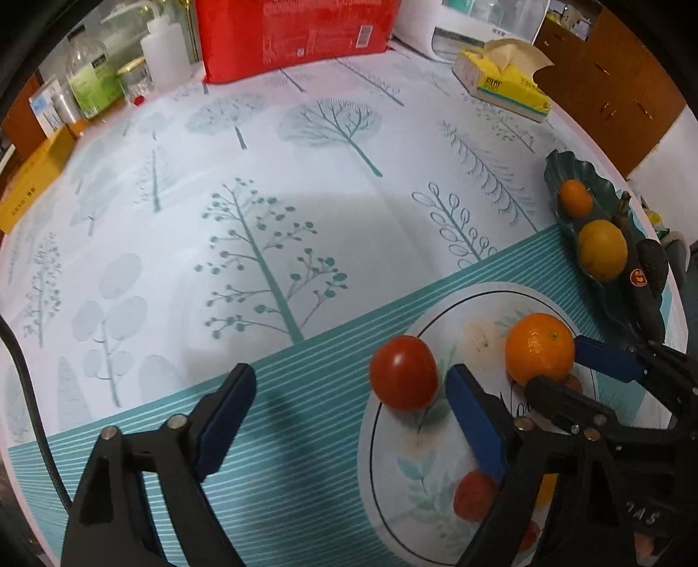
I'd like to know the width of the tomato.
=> about 3.1 cm
